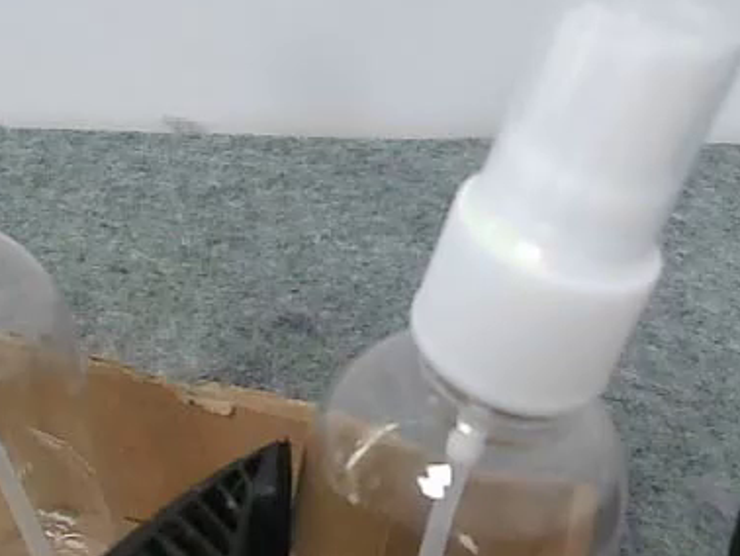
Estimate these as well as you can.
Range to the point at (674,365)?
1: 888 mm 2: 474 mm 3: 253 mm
3
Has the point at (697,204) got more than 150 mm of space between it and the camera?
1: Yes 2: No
1
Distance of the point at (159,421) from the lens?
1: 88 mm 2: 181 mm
2
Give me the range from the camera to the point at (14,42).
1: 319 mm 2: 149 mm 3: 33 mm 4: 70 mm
1
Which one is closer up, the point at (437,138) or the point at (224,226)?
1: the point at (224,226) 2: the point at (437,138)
1
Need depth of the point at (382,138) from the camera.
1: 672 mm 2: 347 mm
2
